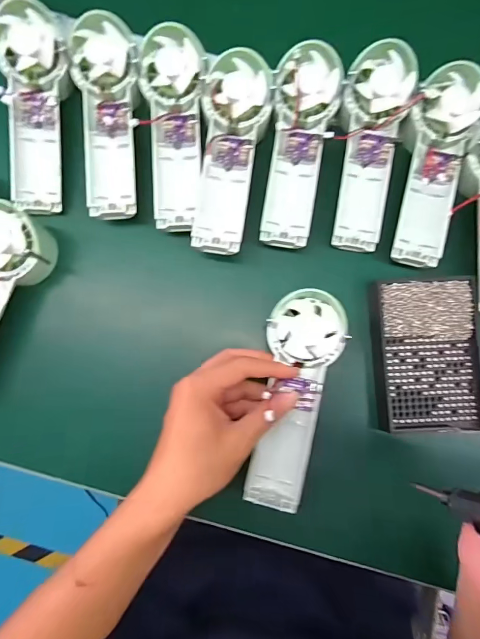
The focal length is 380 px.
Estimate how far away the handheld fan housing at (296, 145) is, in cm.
33.8
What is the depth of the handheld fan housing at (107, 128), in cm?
34.0
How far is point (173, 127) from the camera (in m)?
0.322
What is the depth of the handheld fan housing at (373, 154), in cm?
34.4
